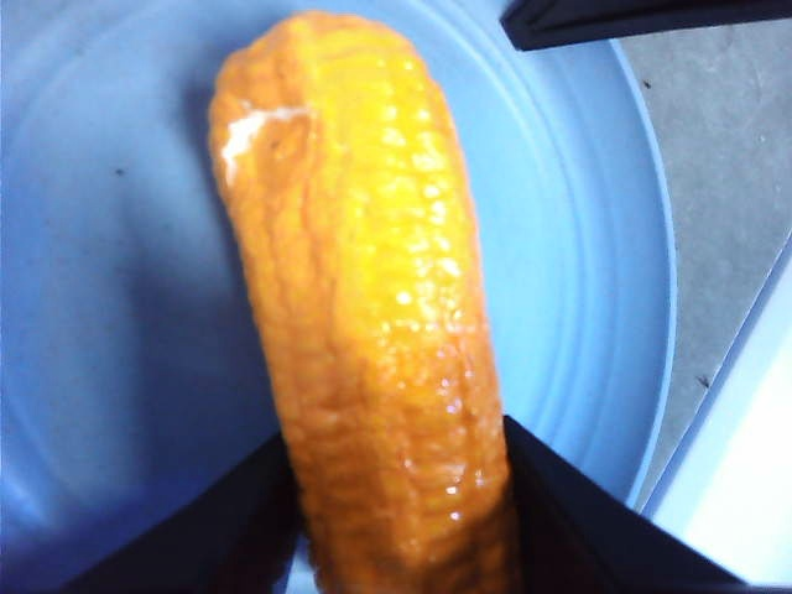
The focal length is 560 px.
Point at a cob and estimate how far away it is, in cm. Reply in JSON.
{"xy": [371, 309], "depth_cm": 9.7}
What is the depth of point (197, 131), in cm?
13.9
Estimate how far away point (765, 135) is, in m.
0.338
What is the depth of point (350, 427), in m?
0.097
